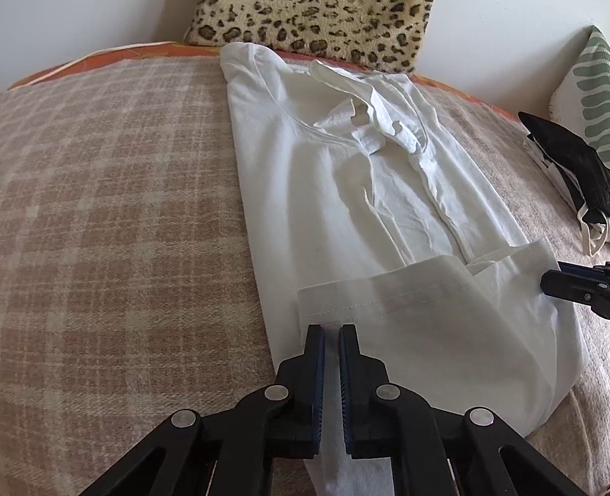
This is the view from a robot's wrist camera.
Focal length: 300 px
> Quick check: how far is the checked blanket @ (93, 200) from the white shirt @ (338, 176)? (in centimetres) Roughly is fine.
approximately 16 cm
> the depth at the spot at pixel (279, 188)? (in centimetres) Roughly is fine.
approximately 17 cm
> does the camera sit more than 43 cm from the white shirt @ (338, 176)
no
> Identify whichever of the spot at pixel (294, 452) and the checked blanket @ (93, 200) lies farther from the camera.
the checked blanket @ (93, 200)
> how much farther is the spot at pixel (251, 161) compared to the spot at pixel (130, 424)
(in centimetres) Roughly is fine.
approximately 9 cm
